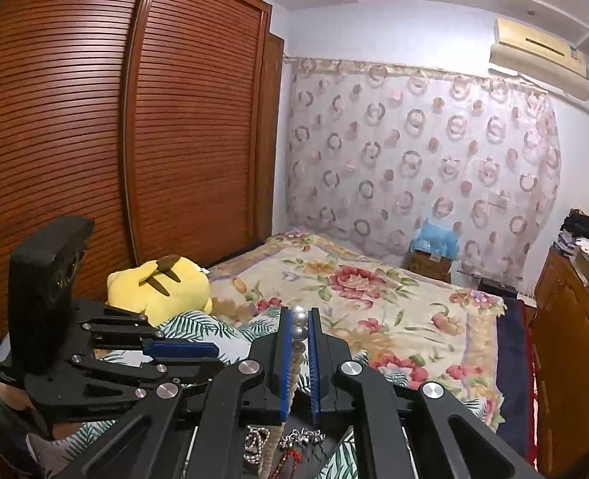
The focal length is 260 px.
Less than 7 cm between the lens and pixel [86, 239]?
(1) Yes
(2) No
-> (2)
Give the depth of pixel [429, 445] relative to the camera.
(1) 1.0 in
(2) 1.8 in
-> (2)
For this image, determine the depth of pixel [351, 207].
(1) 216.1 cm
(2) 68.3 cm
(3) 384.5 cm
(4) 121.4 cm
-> (1)
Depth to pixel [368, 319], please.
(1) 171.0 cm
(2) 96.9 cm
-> (2)
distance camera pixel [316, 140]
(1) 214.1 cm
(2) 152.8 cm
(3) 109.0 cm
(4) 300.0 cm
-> (1)
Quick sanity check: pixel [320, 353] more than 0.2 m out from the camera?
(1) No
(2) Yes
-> (1)
